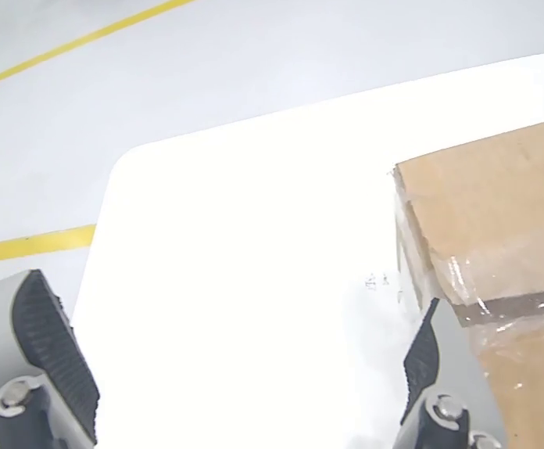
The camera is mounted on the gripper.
Relative to the camera, the surface at column 457, row 60 sits at a depth of 137.2 centimetres.
The camera sees the surface at column 16, row 177 at a depth of 179.3 centimetres.
The real-world distance between the surface at column 193, row 278 and the surface at column 151, row 94 is approximately 156.0 centimetres.
The camera is separated from the surface at column 184, row 236 by 50.7 centimetres.
